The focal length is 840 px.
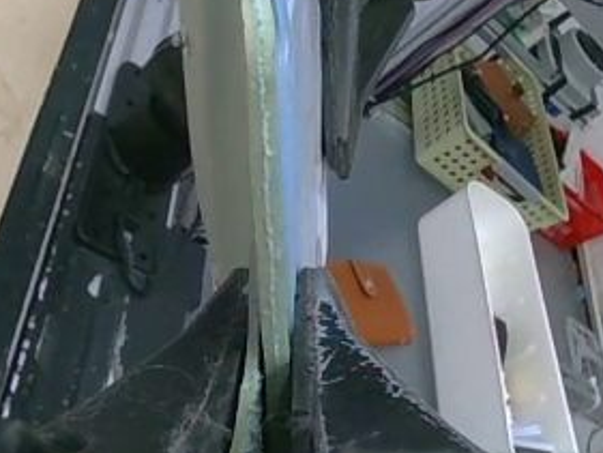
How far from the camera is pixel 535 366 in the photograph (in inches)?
33.05

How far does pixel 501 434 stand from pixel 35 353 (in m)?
0.39

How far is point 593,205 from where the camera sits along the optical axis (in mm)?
3176

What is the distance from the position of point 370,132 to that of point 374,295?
0.820 ft

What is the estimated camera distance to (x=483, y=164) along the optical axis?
0.98 metres

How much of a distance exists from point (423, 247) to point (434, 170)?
0.13 metres

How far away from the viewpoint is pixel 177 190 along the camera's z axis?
693mm

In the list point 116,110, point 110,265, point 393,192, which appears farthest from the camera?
point 393,192

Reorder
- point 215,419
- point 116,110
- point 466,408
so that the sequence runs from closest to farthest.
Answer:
1. point 215,419
2. point 116,110
3. point 466,408

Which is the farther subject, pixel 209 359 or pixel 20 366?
pixel 20 366

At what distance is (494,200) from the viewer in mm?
902

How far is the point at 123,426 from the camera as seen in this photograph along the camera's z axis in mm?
80

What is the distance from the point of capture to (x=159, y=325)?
0.62 metres

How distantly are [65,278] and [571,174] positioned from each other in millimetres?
2836

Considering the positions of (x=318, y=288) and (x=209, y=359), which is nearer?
(x=209, y=359)

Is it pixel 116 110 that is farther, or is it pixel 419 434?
pixel 116 110

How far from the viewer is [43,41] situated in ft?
2.24

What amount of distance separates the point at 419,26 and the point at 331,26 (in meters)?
0.76

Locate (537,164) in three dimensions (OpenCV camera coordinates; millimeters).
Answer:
(319, -85, 1116)

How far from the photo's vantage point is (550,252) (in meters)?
3.15

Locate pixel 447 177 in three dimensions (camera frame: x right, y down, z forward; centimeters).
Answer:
(17.5, -6.0, 99.5)

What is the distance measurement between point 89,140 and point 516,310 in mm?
480

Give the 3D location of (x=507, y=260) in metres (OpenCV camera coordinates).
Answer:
(0.225, 0.036, 0.910)
